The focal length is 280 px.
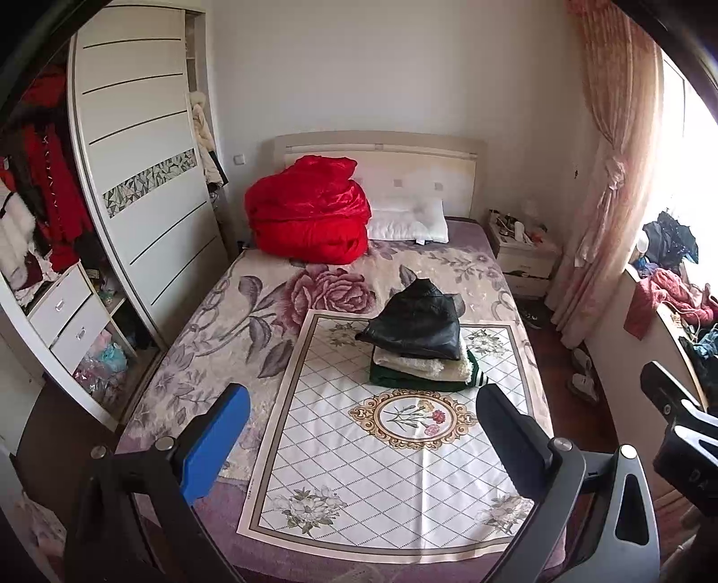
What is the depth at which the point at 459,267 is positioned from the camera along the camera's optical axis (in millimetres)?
763

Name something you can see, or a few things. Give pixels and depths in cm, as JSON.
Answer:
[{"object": "whole bed", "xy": [193, 359], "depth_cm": 52.7}, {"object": "patterned mat", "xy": [359, 471], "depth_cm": 35.8}, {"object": "red quilt", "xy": [310, 219], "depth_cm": 73.4}, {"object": "wardrobe", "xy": [144, 202], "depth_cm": 68.4}, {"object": "black jacket", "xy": [418, 323], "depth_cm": 46.0}]

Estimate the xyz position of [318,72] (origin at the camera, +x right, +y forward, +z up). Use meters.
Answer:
(-0.160, 0.794, 0.893)

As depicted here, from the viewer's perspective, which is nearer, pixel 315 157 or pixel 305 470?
pixel 305 470

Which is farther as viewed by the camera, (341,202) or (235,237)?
(235,237)

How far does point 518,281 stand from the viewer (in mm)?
986

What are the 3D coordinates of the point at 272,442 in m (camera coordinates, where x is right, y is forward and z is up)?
(-0.142, 0.394, -0.227)

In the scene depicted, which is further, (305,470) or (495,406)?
(305,470)

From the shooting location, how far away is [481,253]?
82.7cm

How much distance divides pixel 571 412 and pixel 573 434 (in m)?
0.08

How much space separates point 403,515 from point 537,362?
2.421 ft

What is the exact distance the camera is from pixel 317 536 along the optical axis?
0.915ft

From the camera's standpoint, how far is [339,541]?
0.896 feet

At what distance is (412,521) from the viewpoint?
0.29 metres

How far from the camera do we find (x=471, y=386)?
0.45 metres

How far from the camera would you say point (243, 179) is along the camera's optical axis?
43.68 inches

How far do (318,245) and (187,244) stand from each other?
24.38 inches

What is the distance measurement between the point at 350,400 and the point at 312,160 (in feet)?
2.52
